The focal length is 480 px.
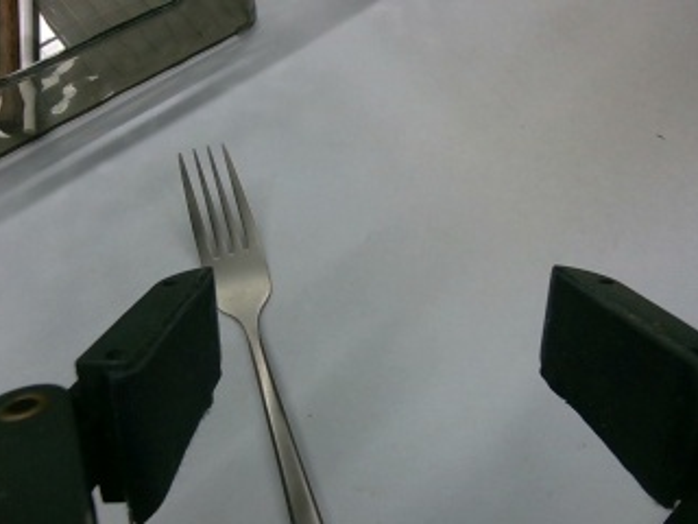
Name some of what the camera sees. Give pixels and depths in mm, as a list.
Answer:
- white table (494, 164): 210 mm
- fork (241, 317): 175 mm

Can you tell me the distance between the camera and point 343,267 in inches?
7.34

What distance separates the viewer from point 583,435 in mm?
172

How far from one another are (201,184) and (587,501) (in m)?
0.184

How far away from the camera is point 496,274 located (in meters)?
0.192

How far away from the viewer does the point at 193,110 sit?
0.675 feet

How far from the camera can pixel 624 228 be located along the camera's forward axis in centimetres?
20.4

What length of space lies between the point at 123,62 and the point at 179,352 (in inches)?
6.30

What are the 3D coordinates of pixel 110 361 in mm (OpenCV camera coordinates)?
(-33, 14, 65)

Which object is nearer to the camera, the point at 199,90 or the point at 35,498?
the point at 35,498

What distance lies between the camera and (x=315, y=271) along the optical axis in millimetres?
185

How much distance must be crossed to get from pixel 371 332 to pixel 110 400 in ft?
0.402

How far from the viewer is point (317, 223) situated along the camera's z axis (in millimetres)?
192

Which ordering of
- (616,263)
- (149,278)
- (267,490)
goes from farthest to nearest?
(616,263), (149,278), (267,490)

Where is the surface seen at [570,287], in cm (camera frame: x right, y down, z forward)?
(4.1, 0.5, 8.9)

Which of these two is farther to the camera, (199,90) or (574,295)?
(199,90)

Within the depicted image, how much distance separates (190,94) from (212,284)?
0.477 ft

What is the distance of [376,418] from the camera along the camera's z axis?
0.168m
